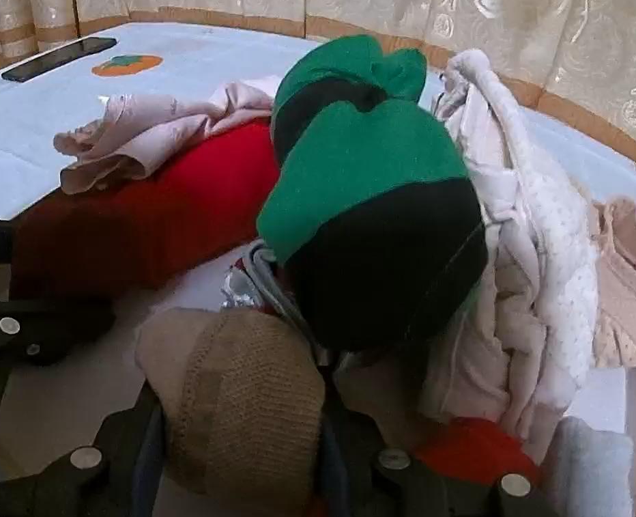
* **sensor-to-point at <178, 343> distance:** 10.6 cm
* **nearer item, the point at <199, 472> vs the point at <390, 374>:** the point at <199, 472>
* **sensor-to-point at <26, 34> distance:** 61.1 cm
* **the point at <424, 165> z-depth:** 10.2 cm
